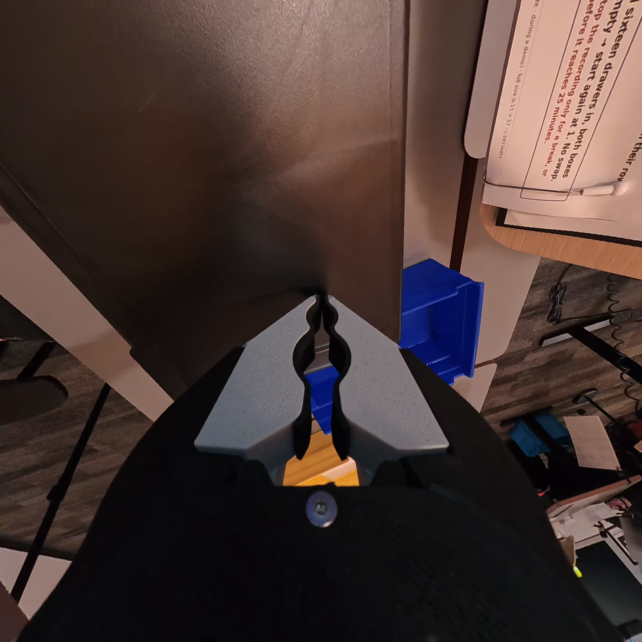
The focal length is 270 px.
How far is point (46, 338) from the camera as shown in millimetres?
419

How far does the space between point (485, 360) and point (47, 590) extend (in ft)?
11.98

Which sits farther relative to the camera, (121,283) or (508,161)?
(508,161)

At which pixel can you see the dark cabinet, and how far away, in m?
[208,156], 0.102 m

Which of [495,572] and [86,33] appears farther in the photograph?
[86,33]

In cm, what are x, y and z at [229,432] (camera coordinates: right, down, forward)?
(-2.3, 2.8, 6.7)

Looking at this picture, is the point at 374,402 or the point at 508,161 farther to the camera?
the point at 508,161

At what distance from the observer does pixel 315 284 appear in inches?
5.88

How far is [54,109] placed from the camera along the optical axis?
0.09m

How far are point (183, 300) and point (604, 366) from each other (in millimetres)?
3645

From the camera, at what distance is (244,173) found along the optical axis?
108 mm

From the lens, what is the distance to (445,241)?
409mm

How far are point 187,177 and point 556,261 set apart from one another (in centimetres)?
199.1

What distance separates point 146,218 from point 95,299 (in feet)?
0.16

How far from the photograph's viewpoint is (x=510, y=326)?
58.1 centimetres

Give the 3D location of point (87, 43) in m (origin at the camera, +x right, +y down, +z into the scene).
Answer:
(-0.068, -0.081, 0.079)

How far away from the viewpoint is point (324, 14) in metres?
0.09

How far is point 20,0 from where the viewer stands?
0.07 meters
